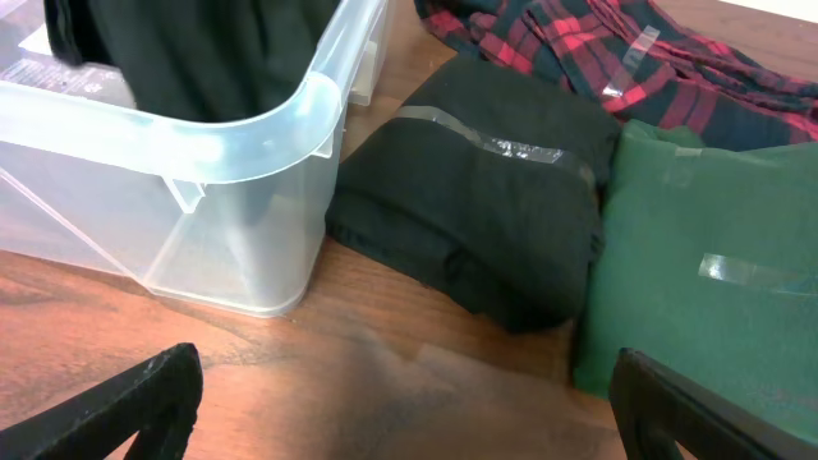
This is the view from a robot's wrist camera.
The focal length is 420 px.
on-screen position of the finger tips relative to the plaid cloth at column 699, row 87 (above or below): below
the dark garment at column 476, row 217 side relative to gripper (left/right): right
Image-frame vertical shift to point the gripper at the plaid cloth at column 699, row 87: up
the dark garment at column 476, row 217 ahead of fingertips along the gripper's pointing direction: 0.11 meters
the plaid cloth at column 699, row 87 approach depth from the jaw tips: 0.23 meters
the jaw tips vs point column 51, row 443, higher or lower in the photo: higher
